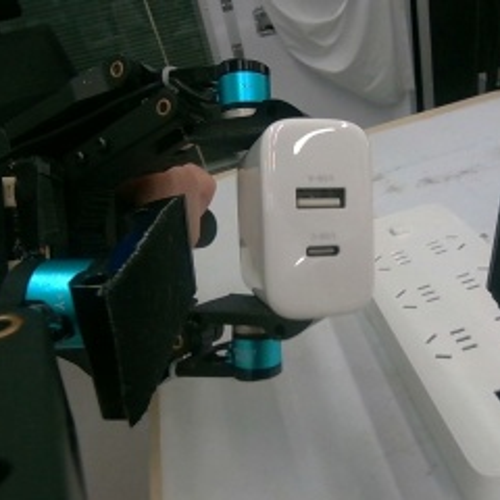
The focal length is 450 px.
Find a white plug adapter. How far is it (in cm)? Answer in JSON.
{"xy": [305, 171], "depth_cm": 11.0}
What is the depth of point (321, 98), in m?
1.918
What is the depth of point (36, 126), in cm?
14.9
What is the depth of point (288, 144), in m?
0.110
